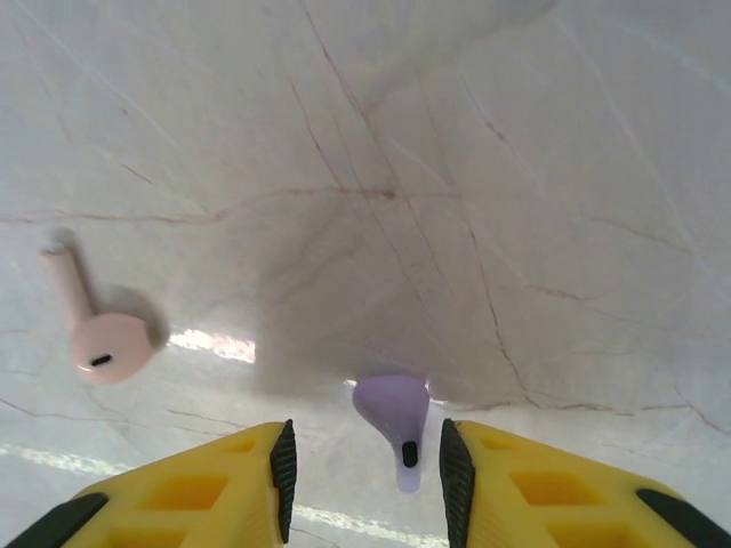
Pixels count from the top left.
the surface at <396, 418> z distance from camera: 102 mm
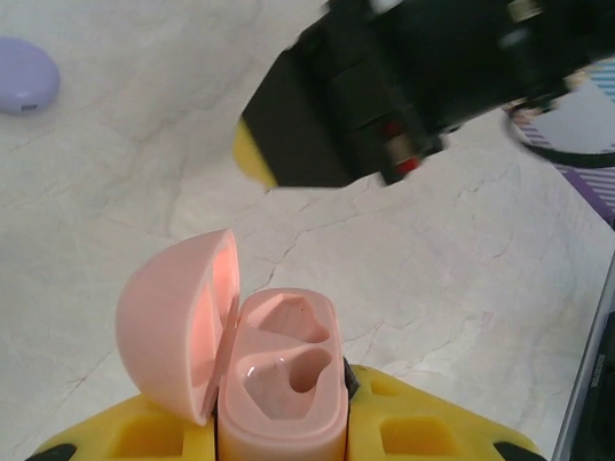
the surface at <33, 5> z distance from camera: 298 mm
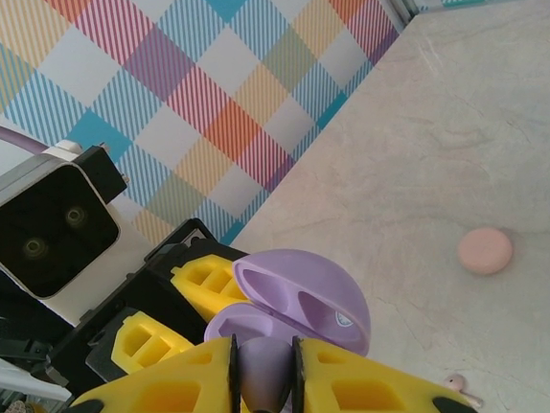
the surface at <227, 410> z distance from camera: 64 mm
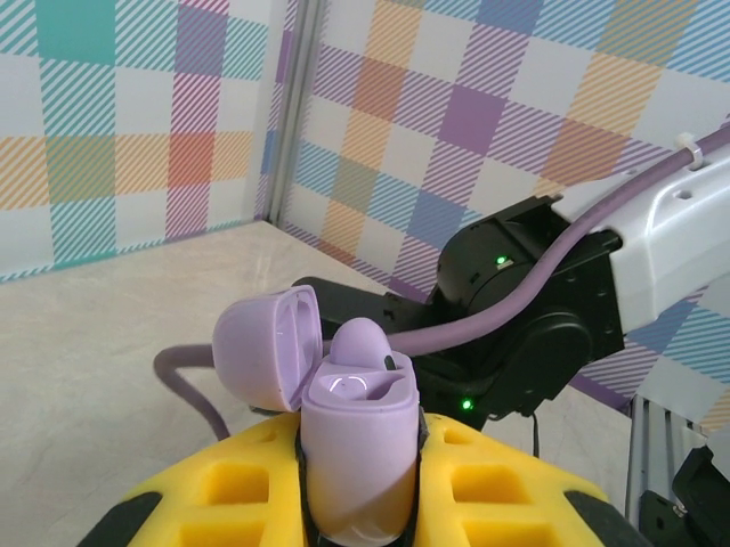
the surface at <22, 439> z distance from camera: 371 mm
